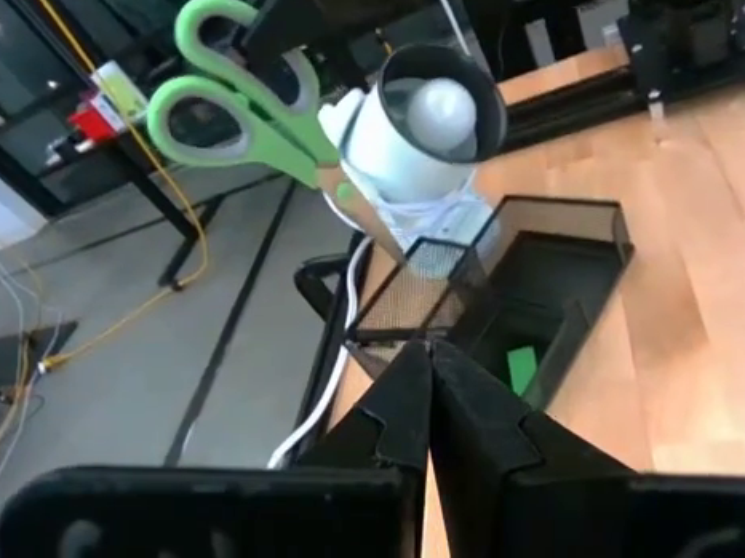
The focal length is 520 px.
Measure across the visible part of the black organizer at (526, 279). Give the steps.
Real size ≈ 15.9 cm
Opposite edges: (393, 270), (602, 310)
Size in pixels = √((602 - 393)² + (310 - 270)²) = 213 px
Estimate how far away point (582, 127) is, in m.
0.553
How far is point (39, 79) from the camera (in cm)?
352.7
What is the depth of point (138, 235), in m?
3.383
